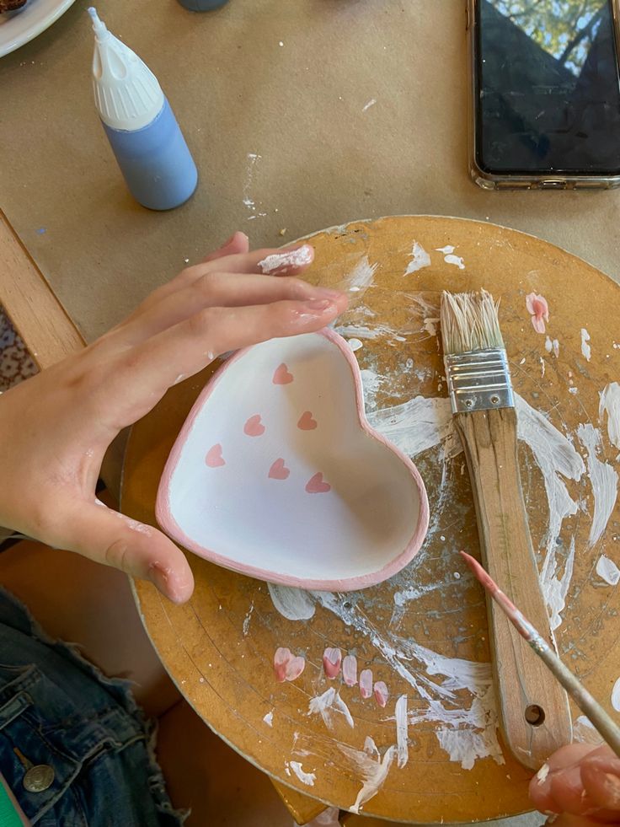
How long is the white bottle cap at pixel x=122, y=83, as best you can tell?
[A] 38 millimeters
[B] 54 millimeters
[B]
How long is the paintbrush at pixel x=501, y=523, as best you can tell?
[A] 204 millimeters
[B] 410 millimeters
[A]
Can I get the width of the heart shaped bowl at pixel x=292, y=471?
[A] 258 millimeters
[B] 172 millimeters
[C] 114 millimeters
[C]
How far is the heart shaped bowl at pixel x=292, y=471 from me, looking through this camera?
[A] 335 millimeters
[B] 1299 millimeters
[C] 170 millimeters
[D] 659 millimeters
[A]
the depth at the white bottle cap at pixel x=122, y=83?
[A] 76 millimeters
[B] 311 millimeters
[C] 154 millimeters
[B]
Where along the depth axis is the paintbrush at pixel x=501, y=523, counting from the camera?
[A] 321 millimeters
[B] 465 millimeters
[A]
